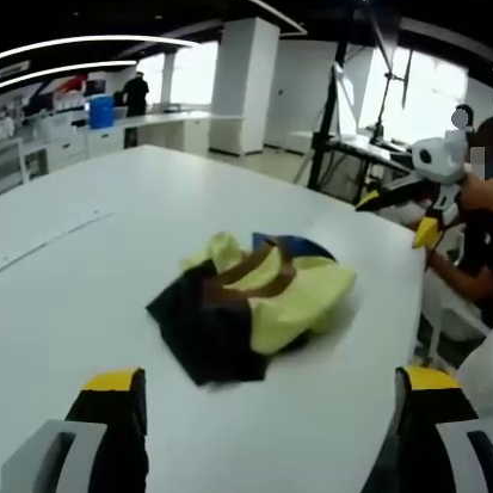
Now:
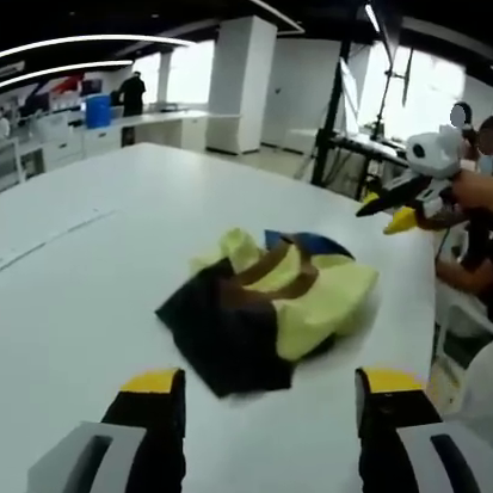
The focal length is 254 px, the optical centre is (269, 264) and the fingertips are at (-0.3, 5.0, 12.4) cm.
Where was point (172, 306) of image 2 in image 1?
[161, 302]
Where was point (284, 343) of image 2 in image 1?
[258, 338]
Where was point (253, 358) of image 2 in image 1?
[230, 352]
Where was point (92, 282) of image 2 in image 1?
[90, 280]
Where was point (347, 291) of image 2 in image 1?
[322, 292]
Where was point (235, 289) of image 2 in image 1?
[217, 288]
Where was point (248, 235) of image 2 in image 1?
[233, 238]
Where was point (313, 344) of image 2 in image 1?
[286, 340]
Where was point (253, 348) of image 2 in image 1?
[230, 343]
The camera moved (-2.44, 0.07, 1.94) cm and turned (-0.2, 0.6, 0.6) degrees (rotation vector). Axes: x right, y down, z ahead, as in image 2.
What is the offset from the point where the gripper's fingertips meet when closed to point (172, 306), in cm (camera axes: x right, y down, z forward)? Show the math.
Match in image 1: (161, 302)
Lens distortion: too large to triangulate
Depth ≈ 23.8 cm
Right of the camera ≈ -9.7 cm
Down from the camera ≈ 4.1 cm
From the fingertips = (right, down, depth) - fingertips = (-9.7, 4.1, 23.8) - (-0.3, 5.0, 12.4) = (-9.4, -0.9, 11.4) cm
Is that point where the fingertips would close? no
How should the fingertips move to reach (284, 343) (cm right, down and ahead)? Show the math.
Match in image 1: (258, 338)
Lens distortion: small
With the camera's turn undone = (258, 338) rotated by (0.2, -0.6, -0.6) degrees = (256, 337)
Disparity in x = 256 - 284 = -28 px
Pixels from centre = 256 - 269 = -13 px
Depth = (focal length × move right - pixels from centre × move ahead) / disparity = (254 × (-2.44) - (-13) × 1.94) / (-28) = (-619.76 - (-25.22)) / (-28) = -594.54 / (-28) = 21.2 cm
Right of the camera ≈ 1.3 cm
Down from the camera ≈ 6.8 cm
From the fingertips = (right, down, depth) - fingertips = (1.3, 6.8, 21.2) - (-0.3, 5.0, 12.4) = (1.6, 1.8, 8.8) cm
Is that point where the fingertips would close? no
